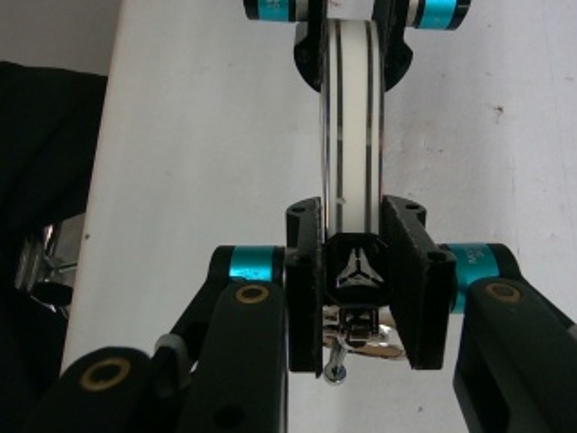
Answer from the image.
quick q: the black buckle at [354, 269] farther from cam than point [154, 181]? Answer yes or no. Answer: no
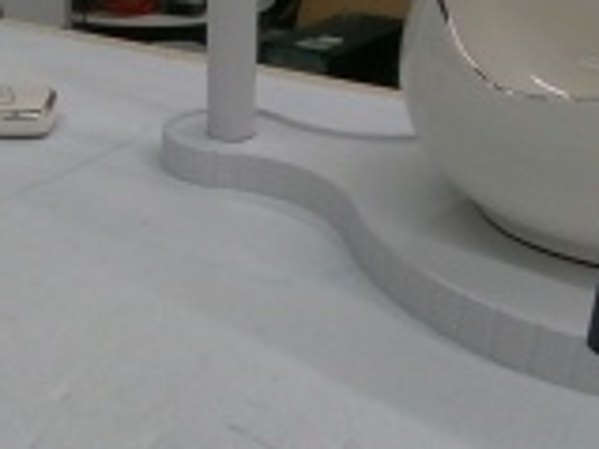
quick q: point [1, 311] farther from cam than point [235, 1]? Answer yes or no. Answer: no
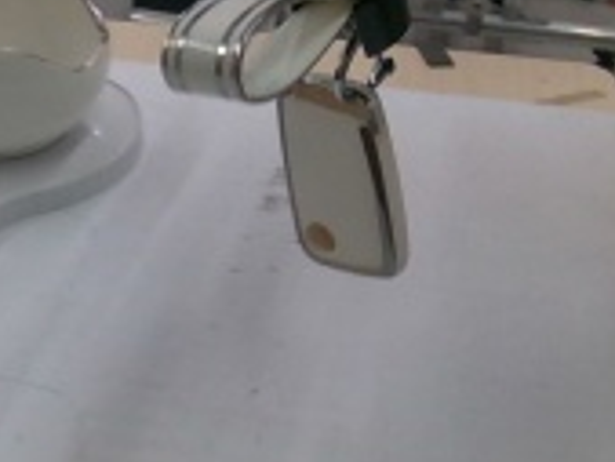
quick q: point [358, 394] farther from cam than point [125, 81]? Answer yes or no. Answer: no
